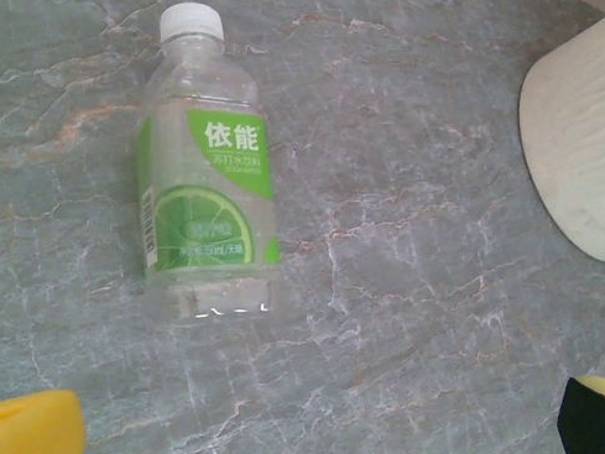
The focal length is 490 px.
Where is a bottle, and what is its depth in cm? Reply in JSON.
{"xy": [208, 214], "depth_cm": 21.0}
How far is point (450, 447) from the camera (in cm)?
32.0
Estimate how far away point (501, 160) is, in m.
0.418
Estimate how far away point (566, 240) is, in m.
0.441
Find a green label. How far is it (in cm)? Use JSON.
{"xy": [233, 140], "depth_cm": 22.4}
